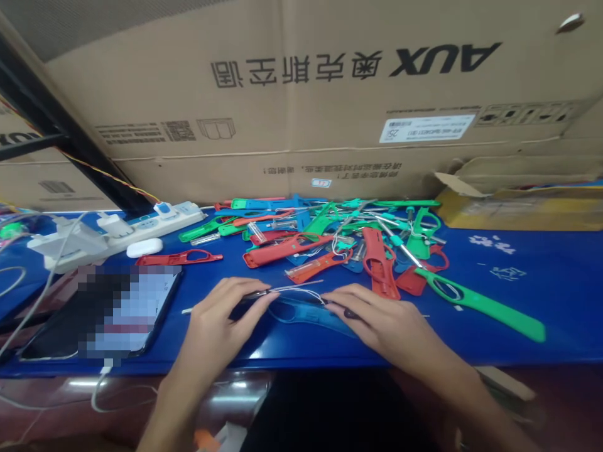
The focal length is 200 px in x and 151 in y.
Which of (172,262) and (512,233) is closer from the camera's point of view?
(172,262)

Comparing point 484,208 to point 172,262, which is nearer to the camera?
point 172,262

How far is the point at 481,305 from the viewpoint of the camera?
28.9 centimetres

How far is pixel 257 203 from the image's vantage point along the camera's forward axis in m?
0.440

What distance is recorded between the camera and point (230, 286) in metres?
0.222

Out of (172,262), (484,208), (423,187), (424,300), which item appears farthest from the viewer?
(423,187)

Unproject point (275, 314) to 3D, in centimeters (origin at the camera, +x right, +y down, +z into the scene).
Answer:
(-3.6, 15.9, 27.2)

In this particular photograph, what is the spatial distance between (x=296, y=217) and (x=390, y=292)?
0.232 m

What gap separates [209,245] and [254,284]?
0.199 meters

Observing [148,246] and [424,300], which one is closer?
[424,300]

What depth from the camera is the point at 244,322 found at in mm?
216

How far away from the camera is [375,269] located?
0.337 metres

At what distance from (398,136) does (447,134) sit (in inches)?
3.30

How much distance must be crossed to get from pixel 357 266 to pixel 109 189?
54.6 centimetres

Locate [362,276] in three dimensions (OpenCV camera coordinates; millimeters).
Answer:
(97, 107, 335)

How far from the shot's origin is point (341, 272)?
13.34 inches

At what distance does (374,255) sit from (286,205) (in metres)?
0.221

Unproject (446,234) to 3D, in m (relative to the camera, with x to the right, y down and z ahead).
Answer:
(0.290, 0.022, 0.433)

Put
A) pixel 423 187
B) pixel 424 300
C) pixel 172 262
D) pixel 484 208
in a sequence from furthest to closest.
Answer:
pixel 423 187 > pixel 484 208 > pixel 172 262 > pixel 424 300

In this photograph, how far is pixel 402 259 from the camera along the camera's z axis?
0.365 metres

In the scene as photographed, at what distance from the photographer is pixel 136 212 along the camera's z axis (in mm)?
447

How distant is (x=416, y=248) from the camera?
1.219ft

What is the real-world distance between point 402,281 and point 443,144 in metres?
0.343
